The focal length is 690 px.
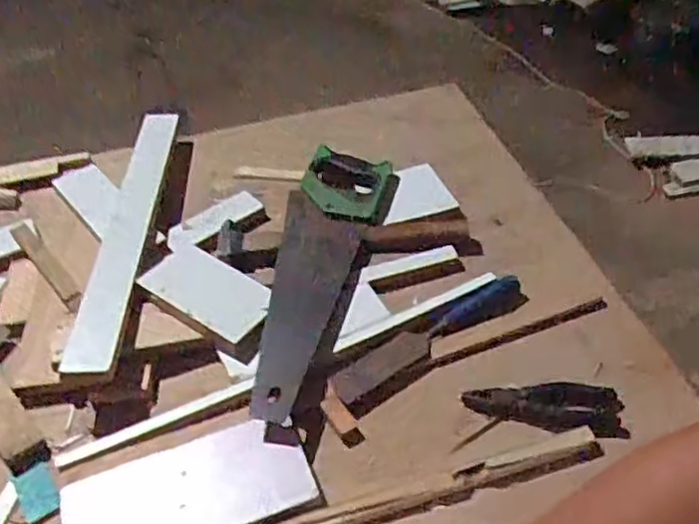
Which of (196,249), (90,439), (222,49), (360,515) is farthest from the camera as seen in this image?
(222,49)

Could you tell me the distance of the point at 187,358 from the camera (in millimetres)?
723

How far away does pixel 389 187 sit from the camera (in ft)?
3.02

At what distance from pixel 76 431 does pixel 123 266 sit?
0.594 feet

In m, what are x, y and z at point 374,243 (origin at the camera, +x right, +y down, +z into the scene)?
(0.030, -0.022, 0.831)

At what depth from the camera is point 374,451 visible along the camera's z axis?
2.156 ft

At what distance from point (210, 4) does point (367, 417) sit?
0.52 metres

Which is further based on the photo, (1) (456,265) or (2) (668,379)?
(1) (456,265)

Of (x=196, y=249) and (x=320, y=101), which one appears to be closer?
(x=196, y=249)

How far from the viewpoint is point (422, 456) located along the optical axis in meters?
0.66

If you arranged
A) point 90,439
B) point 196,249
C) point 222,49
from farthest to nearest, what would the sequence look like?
point 222,49 > point 196,249 > point 90,439

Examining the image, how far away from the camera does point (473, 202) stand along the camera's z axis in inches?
45.88

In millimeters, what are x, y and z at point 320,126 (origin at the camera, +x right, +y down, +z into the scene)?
(-45, -211, 1069)

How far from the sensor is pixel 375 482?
630mm

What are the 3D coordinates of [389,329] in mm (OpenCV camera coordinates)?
(43, 73, 745)

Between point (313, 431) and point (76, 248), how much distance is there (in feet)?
1.27

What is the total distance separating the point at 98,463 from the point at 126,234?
279 mm

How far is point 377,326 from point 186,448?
0.23 m

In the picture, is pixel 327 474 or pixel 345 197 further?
pixel 345 197

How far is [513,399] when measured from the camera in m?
0.68

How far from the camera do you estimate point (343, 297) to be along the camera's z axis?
0.77 metres

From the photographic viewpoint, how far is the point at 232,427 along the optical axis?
65.3cm

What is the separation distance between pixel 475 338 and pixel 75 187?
565 mm
